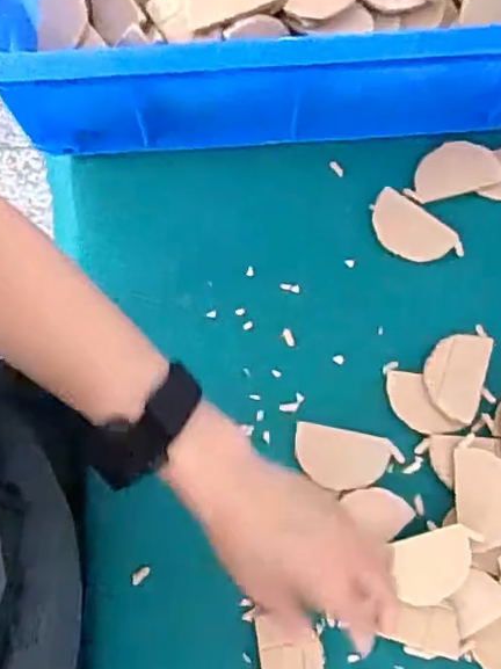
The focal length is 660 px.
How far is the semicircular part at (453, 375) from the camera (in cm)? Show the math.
Endpoints: (461, 334), (462, 427)
Physical size ≈ 7.0 cm
Size in the image = √((462 - 461)² + (427 - 334)²) = 93 px
Depth = focal length · physical size / size in the image = 660 · 7.0 / 93 = 49.7 cm
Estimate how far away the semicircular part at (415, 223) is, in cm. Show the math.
Endpoints: (377, 195), (460, 255)
Physical size ≈ 8.2 cm
Size in the image = √((460 - 377)² + (255 - 195)²) = 102 px
Depth = focal length · physical size / size in the image = 660 · 8.2 / 102 = 53.1 cm
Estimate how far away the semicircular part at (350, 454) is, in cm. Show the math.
Endpoints: (294, 445), (389, 465)
Physical size ≈ 7.1 cm
Size in the image = √((389 - 294)² + (465 - 445)²) = 97 px
Depth = focal length · physical size / size in the image = 660 · 7.1 / 97 = 48.3 cm
